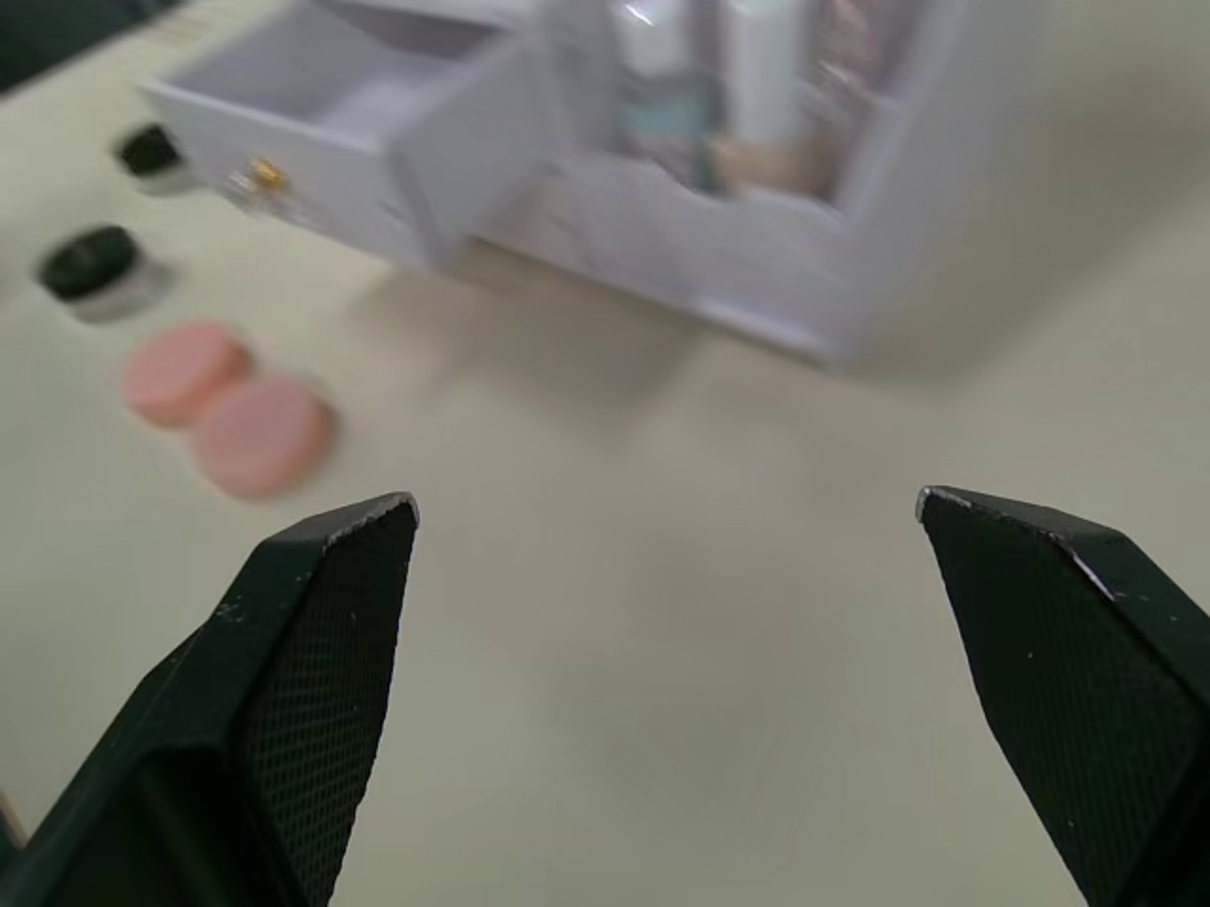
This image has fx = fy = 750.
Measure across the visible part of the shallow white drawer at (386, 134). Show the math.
Actual size: about 14.9 cm
Edge pixels: (150, 95), (544, 161)
Apparent size = sqrt((544 - 150)^2 + (161 - 95)^2) = 399 px
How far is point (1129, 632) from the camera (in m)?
0.06
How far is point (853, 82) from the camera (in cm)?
22.4
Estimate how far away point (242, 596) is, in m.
0.07
